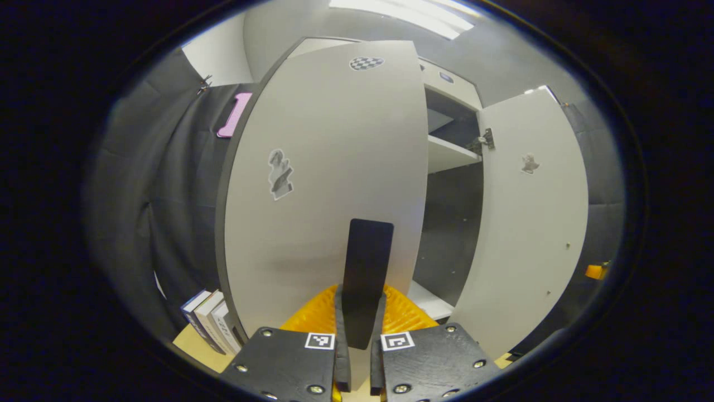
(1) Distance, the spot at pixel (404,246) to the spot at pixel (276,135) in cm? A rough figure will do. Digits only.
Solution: 17
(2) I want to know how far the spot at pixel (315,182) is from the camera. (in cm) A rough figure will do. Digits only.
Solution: 15
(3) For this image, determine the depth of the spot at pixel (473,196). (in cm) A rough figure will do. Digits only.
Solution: 35
